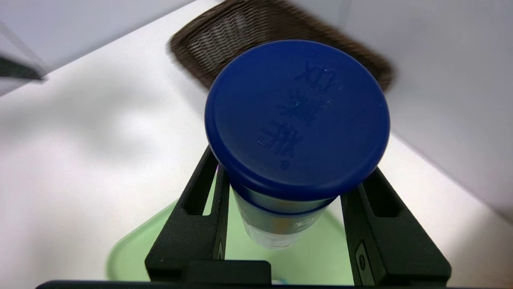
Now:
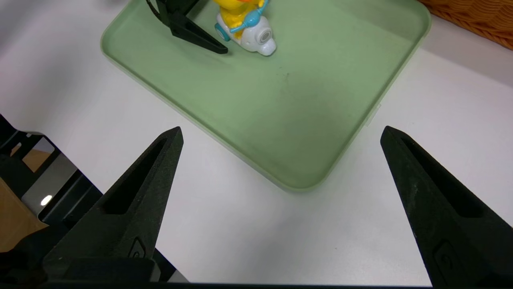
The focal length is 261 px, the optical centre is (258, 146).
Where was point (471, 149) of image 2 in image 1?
out of view
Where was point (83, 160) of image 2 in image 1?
out of view
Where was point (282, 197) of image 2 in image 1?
out of view
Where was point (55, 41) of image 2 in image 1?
[65, 220]
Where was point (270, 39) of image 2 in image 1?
out of view
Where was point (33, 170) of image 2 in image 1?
out of view
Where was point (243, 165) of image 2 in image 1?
out of view
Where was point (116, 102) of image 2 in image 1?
out of view
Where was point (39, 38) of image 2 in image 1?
[51, 207]
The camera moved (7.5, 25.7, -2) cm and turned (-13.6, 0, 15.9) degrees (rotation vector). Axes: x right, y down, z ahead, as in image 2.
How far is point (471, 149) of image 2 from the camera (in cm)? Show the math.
Match in image 1: out of view, so can't triangulate
Depth by eye ≈ 26.5 cm
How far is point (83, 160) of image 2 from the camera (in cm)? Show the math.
Match in image 1: out of view, so can't triangulate
Depth by eye ≈ 34.6 cm
